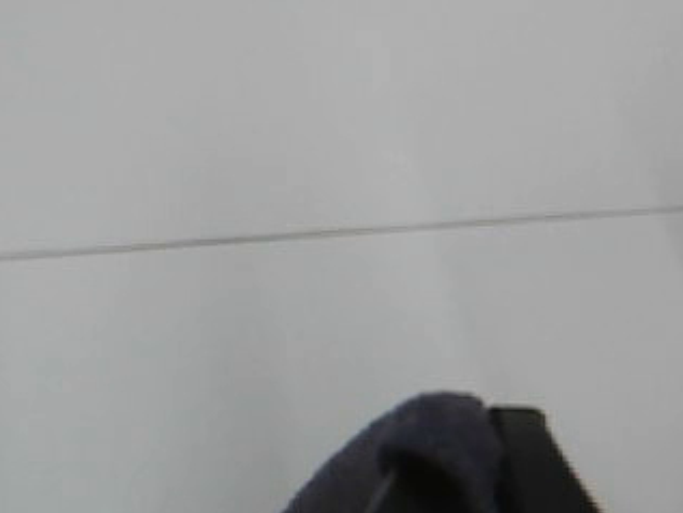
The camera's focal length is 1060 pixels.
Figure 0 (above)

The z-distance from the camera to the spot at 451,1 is 752 mm.
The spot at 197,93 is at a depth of 674 mm.
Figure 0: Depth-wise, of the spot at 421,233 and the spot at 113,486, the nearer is the spot at 113,486.
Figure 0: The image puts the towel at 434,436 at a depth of 109 mm.
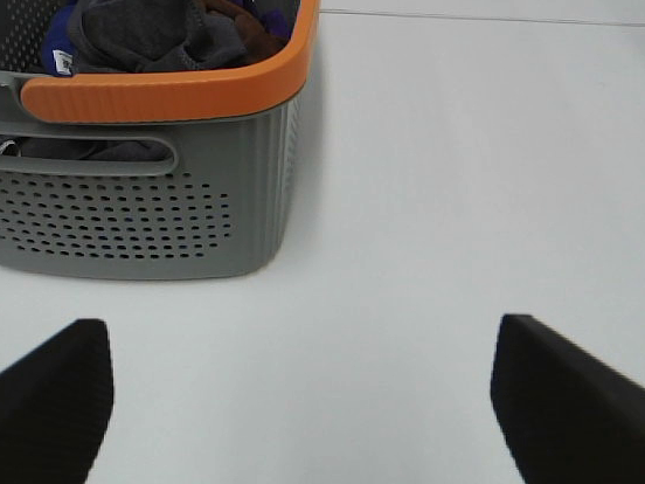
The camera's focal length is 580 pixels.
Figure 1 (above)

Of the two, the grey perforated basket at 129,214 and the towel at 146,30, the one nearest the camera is the grey perforated basket.
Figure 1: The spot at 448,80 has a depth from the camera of 620 mm.
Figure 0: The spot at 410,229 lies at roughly 644 mm from the camera.
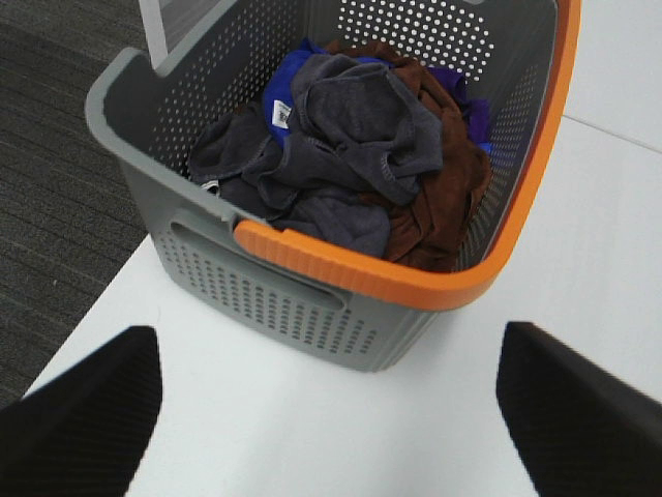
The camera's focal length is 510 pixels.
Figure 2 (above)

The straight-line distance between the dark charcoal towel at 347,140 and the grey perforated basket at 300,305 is 164 mm.
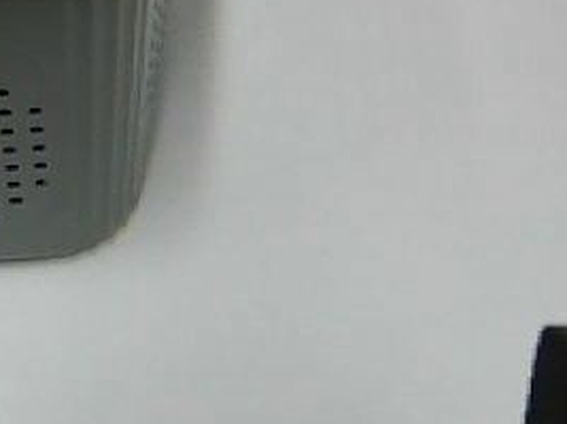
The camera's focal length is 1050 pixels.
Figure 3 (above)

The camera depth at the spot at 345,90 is 515 mm.
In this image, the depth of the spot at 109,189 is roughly 410 mm.
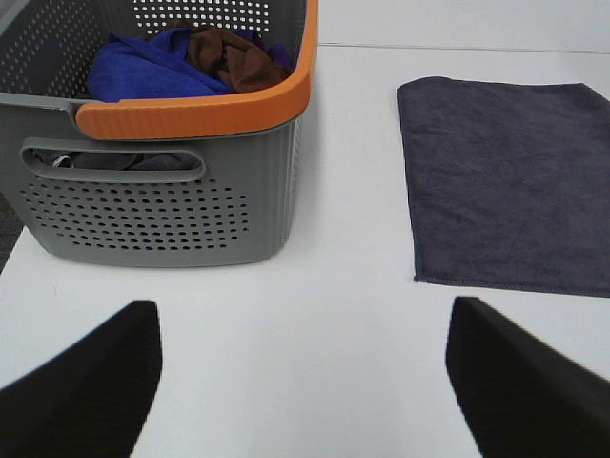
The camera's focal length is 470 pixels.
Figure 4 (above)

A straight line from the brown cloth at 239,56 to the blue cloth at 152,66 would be 98 mm long.
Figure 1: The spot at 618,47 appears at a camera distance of 683 mm.
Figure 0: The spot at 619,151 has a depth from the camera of 702 mm.
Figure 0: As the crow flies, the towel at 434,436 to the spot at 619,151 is 626 mm.
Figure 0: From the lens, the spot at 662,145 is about 711 mm away.
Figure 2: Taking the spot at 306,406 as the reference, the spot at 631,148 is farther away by 205 mm.
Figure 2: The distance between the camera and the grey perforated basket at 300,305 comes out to 344 mm.
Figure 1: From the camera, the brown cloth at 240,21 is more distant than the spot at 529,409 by 394 mm.
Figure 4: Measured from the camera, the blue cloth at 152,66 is 530 mm away.
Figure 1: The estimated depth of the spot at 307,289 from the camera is 437 mm.
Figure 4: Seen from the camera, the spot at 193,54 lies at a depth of 541 mm.
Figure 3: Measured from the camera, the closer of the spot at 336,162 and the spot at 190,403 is the spot at 190,403.
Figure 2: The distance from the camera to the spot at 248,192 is 438 mm.
